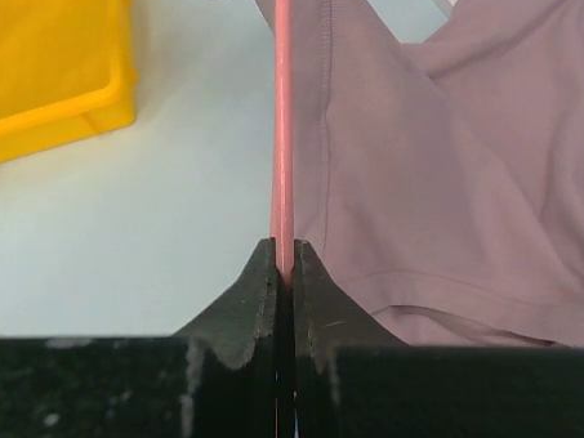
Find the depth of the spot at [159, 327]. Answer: approximately 40.1 centimeters
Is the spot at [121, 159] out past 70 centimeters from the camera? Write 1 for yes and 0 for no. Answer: 0
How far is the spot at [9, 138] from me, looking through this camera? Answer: approximately 47.0 centimeters
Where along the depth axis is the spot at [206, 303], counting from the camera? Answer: approximately 40.2 centimeters
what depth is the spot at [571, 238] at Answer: approximately 36.9 centimeters
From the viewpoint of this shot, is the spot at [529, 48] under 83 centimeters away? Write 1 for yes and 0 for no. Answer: 1
